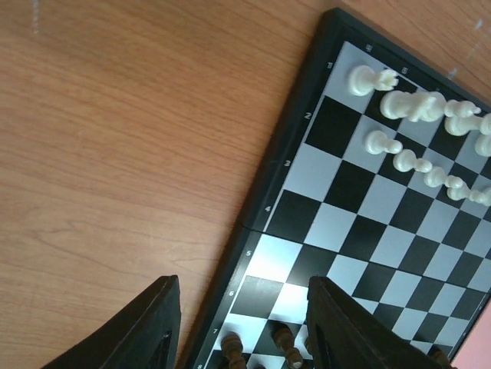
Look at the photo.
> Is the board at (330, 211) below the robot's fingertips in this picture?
No
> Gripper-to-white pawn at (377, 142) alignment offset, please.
Right 8.7 cm, up 1.5 cm
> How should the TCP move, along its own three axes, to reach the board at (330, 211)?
Right 5.9 cm, down 3.2 cm, forward 11.0 cm
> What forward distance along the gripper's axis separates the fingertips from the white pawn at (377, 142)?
11.8 cm
